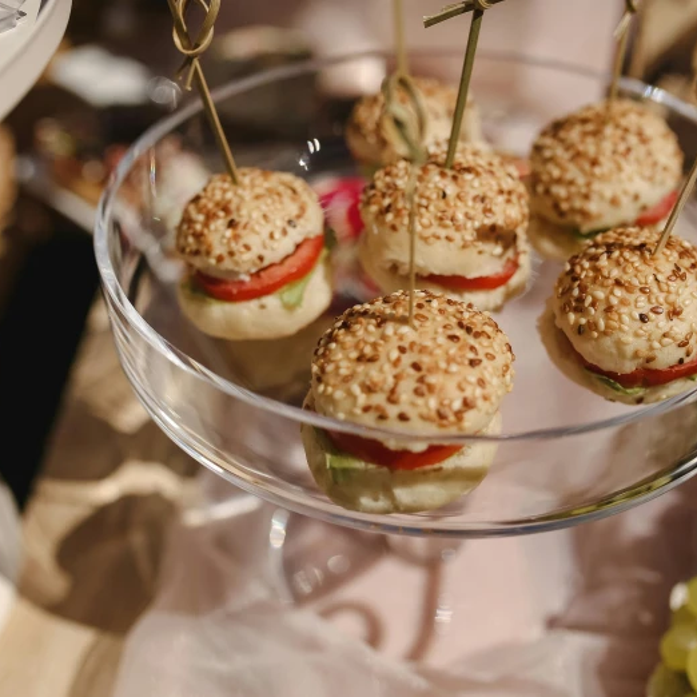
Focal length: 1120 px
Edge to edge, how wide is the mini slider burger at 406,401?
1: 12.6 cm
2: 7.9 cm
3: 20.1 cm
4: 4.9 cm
4
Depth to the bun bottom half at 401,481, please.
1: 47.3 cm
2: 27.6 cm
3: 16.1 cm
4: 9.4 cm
2
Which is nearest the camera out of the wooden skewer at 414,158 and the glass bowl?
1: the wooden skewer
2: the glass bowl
1
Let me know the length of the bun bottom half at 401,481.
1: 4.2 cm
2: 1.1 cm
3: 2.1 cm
1
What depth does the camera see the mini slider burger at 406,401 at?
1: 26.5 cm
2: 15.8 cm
1
